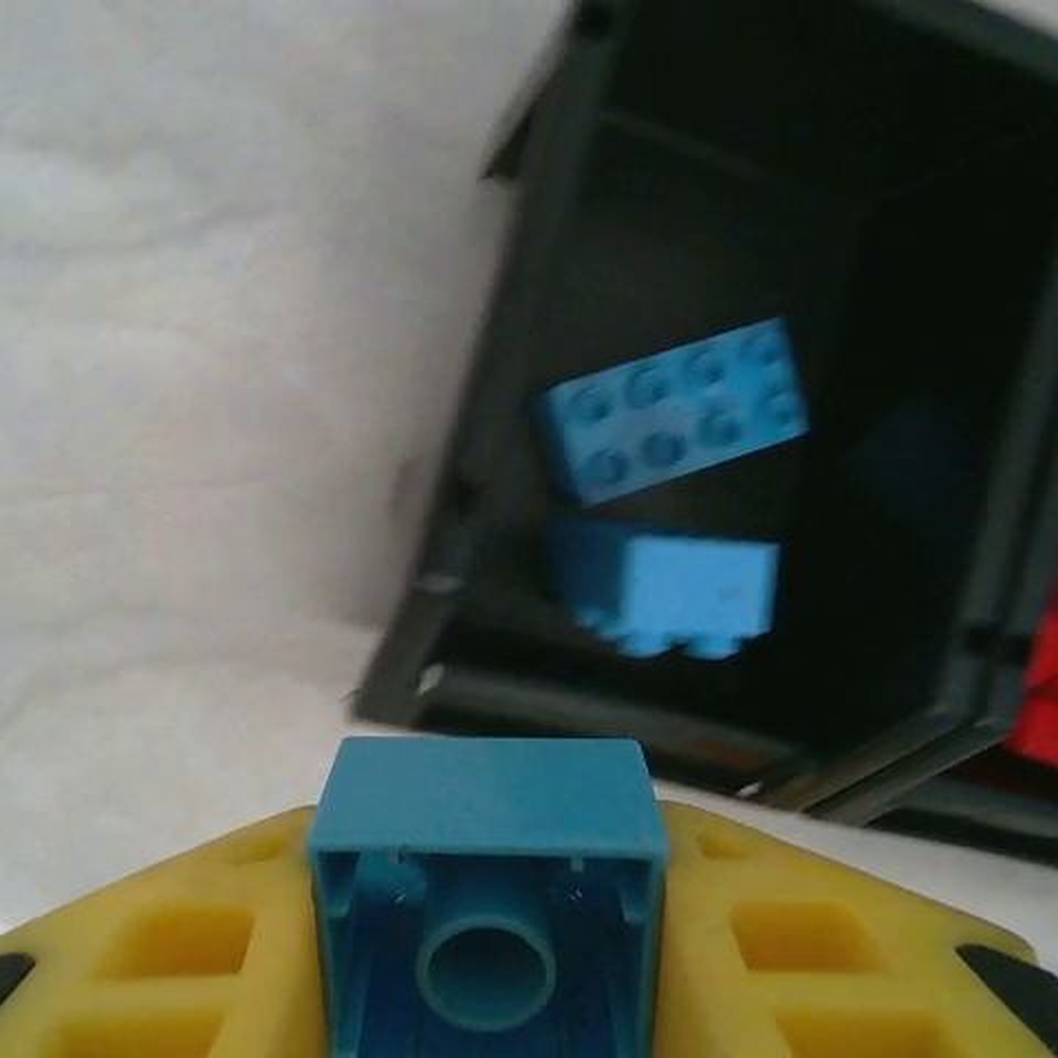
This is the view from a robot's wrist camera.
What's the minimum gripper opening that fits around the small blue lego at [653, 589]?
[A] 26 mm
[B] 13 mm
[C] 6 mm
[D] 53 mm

[A]

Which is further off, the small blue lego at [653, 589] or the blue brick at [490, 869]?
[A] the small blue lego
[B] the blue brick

[A]

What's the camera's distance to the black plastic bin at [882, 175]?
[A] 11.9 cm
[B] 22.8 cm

[B]

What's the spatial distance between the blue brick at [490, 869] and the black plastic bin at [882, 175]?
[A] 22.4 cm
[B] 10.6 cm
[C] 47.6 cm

[A]

